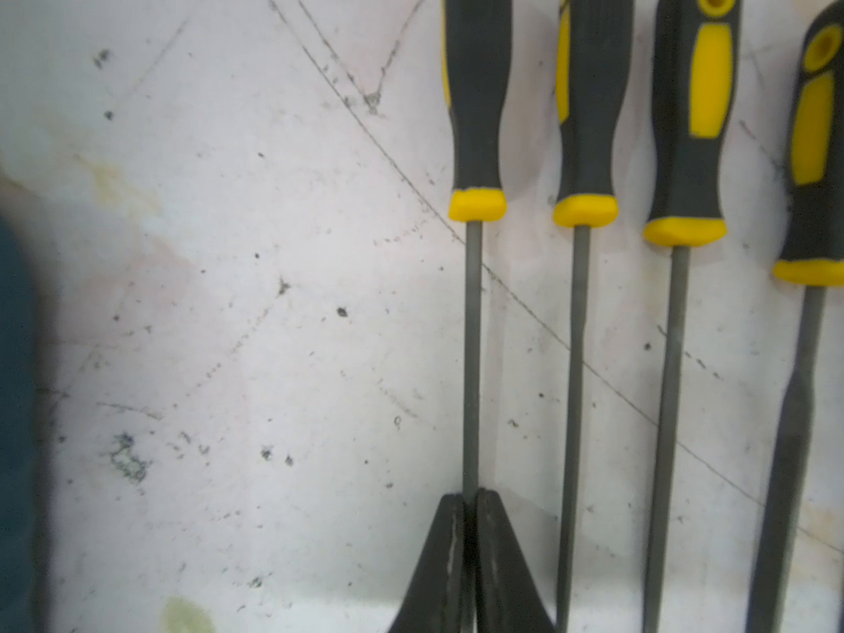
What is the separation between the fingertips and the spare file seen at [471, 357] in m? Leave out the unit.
0.039

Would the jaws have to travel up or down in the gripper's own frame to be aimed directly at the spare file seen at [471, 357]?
up

